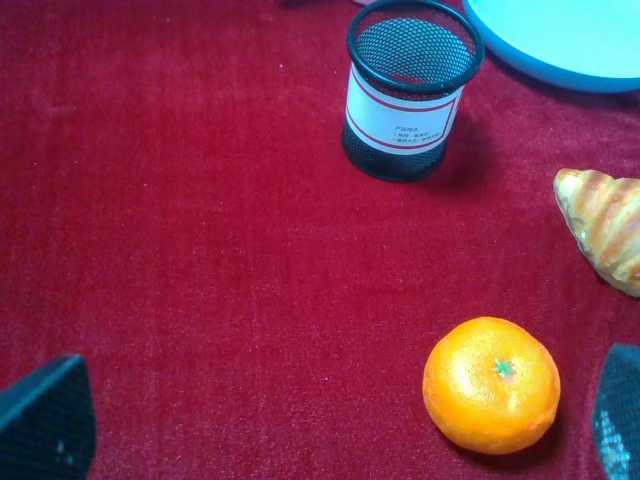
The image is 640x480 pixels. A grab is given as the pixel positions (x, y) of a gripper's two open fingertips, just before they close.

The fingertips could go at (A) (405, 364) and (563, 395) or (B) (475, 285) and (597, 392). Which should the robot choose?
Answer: A

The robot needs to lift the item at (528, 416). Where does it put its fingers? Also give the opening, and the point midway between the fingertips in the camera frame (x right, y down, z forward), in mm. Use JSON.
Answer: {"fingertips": [[424, 336], [552, 450]], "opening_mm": 90, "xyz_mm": [90, 83, 344]}

